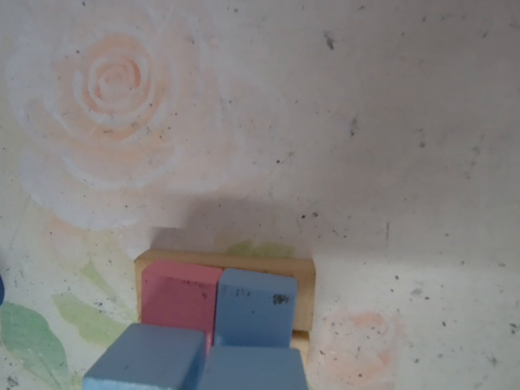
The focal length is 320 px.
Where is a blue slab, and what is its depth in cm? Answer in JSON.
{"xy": [256, 296], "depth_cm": 11.3}
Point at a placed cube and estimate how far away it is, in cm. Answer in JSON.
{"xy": [144, 376], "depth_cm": 9.3}
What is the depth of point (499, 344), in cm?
13.7
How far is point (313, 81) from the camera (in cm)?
12.2
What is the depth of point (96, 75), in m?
0.130
